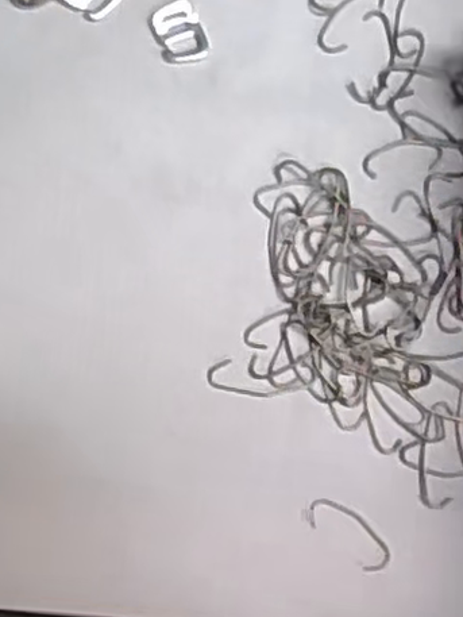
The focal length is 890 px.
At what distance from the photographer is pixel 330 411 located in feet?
1.160

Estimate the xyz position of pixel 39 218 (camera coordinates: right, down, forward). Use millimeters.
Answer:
(-73, -34, 336)

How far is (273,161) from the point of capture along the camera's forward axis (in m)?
0.357

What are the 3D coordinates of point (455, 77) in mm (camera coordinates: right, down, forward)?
(91, -94, 368)

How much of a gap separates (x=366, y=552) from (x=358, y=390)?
0.204ft

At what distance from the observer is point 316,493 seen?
35.0cm

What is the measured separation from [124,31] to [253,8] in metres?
0.053

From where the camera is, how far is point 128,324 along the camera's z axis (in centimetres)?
34.2

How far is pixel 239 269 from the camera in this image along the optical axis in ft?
1.159

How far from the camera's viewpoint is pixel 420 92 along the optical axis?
1.203 feet

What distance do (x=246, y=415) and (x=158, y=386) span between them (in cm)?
3.6

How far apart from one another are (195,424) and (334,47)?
162 mm

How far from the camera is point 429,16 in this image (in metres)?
0.370

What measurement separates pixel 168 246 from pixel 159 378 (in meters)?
0.052

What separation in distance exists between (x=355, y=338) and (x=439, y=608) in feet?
0.354

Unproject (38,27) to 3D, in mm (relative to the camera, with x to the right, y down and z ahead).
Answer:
(-76, -111, 347)

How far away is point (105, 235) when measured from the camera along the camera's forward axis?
34.1 cm

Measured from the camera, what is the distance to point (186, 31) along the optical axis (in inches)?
14.05
